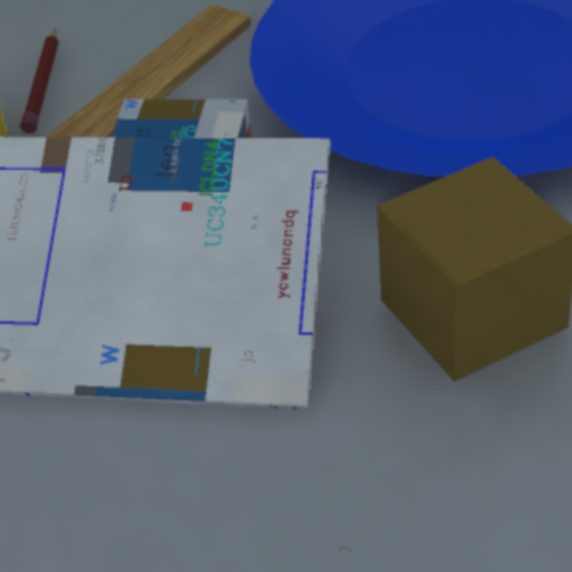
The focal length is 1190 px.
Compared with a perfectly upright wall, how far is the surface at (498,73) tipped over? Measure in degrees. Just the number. 90
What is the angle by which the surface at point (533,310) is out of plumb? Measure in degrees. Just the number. 0
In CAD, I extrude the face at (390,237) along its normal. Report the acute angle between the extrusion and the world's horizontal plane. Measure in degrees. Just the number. 0
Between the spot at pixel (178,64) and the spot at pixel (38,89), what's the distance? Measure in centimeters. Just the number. 7
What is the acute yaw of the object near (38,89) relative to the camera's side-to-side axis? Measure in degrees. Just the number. 90
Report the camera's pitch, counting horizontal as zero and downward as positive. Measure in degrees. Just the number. 44
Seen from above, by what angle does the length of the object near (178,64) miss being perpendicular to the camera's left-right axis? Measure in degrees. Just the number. 39
